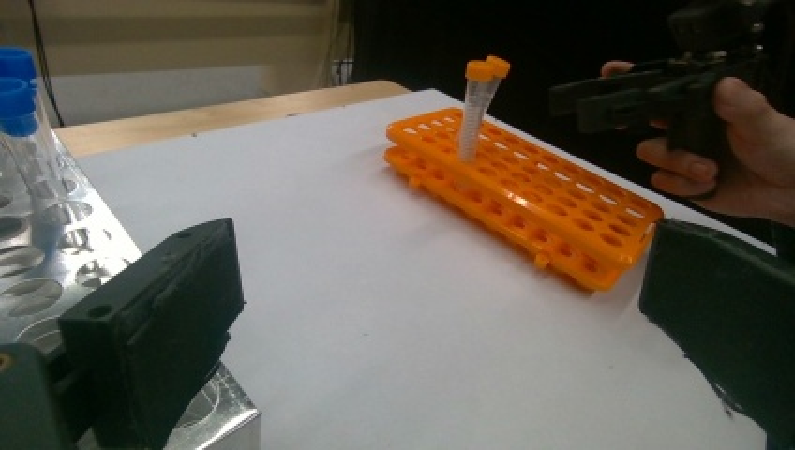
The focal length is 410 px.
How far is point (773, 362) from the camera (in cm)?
6.5
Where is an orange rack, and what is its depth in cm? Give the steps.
Location: (563, 205)
Opposite edges: (386, 130), (637, 256)
Apparent size = √((637 - 386)² + (256 - 130)²) = 281 px
Physical size ≈ 23.9 cm
Distance = focal length × physical size / apparent size = 410 × 23.9 / 281 = 34.9 cm
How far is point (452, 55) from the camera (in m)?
1.340
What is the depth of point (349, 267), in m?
0.298
